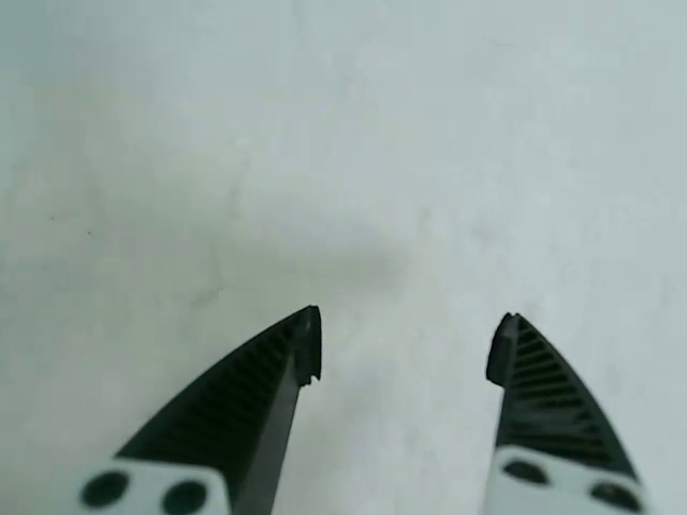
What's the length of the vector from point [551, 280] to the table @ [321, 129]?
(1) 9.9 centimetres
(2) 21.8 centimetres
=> 1
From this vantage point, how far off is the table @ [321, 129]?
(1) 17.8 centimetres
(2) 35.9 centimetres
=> 1
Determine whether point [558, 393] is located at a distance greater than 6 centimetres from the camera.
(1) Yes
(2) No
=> 1
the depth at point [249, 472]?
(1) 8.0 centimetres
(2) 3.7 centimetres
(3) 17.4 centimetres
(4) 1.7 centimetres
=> 1
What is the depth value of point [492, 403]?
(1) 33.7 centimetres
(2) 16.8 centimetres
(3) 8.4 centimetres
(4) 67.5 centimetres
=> 2
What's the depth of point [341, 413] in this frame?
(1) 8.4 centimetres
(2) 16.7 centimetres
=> 2
